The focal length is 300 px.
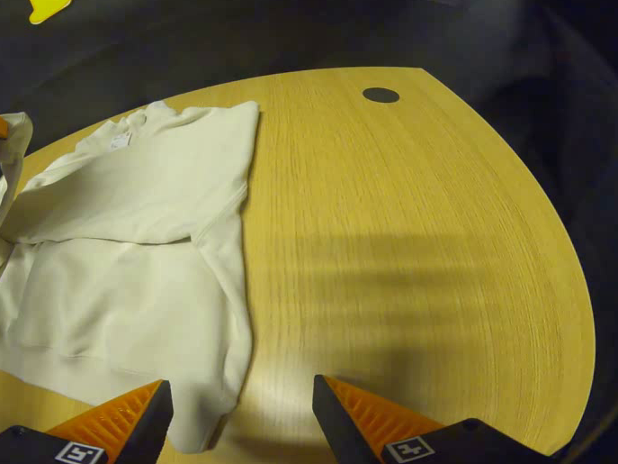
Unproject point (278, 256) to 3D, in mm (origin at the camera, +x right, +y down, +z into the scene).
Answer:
(-25, 23, 239)

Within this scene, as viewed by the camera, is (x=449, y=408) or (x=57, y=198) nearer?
(x=449, y=408)

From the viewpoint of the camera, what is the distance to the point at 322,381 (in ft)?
0.453

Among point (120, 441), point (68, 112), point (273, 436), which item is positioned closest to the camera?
point (120, 441)

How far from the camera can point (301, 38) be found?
1.420 feet

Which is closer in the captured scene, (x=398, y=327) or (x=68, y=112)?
(x=398, y=327)

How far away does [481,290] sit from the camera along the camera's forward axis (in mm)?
205

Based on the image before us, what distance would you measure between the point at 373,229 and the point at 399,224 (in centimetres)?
2.5

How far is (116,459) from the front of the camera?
48mm

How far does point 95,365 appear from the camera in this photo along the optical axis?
168 mm

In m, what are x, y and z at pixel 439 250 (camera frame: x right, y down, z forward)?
(0.113, 0.015, 0.231)

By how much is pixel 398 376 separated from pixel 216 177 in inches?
10.36

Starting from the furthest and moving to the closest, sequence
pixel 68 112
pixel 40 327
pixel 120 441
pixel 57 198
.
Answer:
pixel 68 112 > pixel 57 198 > pixel 40 327 > pixel 120 441

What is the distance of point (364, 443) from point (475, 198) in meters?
0.268

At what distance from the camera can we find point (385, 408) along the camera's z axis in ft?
0.340

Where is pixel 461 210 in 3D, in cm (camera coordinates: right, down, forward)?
(15.1, -2.6, 25.5)

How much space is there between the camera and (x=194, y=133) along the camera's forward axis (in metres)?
0.354

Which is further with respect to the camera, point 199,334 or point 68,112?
point 68,112

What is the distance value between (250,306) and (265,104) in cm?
35.2

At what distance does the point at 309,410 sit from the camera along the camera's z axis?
16.1 cm

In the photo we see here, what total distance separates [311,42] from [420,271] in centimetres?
49.8

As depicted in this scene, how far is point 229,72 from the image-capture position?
18.80 inches

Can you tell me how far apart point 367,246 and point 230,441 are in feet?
0.656
